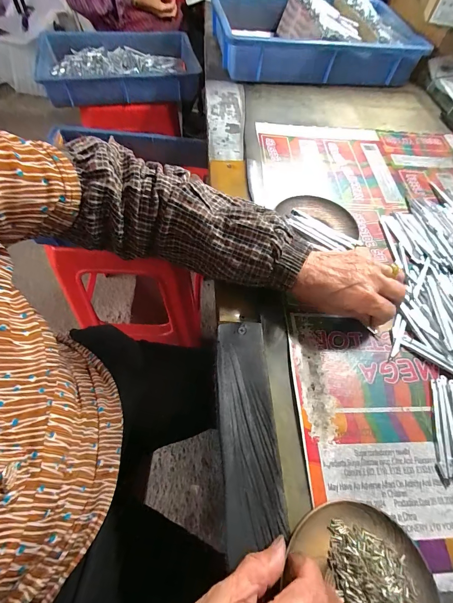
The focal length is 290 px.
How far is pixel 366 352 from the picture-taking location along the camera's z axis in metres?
0.32

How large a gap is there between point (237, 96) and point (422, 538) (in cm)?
69.2

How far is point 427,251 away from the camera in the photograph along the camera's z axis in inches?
15.26

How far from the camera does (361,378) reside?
0.992 ft

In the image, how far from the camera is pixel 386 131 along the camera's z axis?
0.55 m

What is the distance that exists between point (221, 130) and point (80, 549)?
61.5cm

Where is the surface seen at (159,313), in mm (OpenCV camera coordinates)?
(-247, 44, 1064)

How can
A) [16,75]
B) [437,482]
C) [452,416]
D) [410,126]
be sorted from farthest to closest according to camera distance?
[16,75] → [410,126] → [452,416] → [437,482]

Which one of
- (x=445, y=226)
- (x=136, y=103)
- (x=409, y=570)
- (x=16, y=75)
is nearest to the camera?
(x=409, y=570)

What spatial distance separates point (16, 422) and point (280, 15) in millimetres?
916

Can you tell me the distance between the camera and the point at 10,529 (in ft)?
0.69

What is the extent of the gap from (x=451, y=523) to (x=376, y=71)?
0.78 metres

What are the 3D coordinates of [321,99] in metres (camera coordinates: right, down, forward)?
(0.193, -0.412, 0.591)

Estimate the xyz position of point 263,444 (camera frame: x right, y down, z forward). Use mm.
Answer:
(32, 126, 256)

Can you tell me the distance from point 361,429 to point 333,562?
107 millimetres

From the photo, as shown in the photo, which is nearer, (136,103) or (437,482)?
(437,482)

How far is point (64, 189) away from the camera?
0.25 m

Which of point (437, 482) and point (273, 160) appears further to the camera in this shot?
point (273, 160)

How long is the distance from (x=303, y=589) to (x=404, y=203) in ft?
1.57

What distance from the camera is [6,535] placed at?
20.5 centimetres

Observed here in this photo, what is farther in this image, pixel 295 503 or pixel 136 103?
pixel 136 103

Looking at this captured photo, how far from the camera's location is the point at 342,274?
28.3 centimetres

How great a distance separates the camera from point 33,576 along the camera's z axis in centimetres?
25.9
